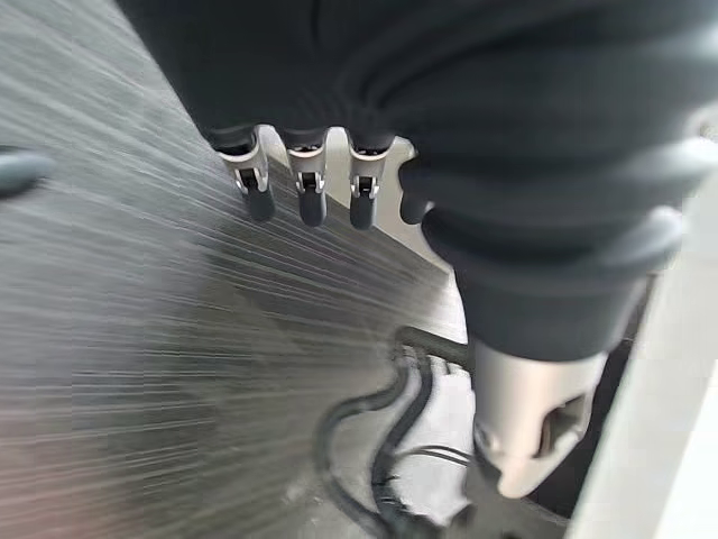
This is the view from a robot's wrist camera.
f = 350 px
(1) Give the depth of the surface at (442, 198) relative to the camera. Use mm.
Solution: Approximately 66 mm
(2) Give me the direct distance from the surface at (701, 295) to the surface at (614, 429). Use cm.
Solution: Approximately 13.2 cm
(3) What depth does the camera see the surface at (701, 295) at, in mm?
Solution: Approximately 287 mm
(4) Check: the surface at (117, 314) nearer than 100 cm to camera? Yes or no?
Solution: Yes
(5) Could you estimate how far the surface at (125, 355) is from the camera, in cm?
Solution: Approximately 60.5 cm
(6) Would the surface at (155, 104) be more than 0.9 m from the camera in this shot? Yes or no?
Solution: No
